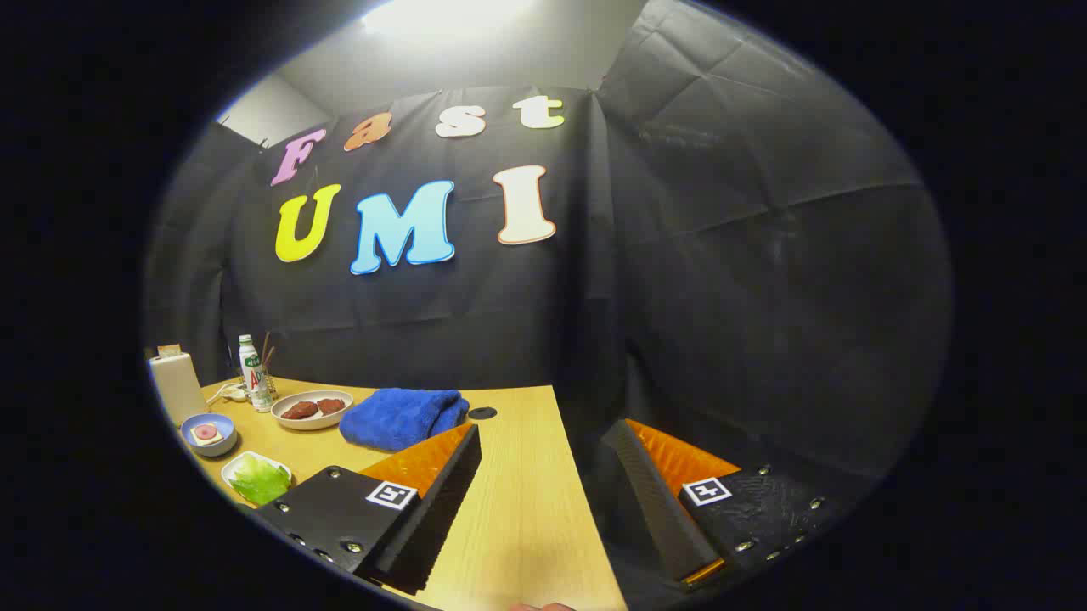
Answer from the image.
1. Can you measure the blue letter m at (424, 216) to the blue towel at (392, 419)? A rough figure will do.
It comes to 640 millimetres.
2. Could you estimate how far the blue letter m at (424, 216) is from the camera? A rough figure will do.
It's about 699 millimetres away.
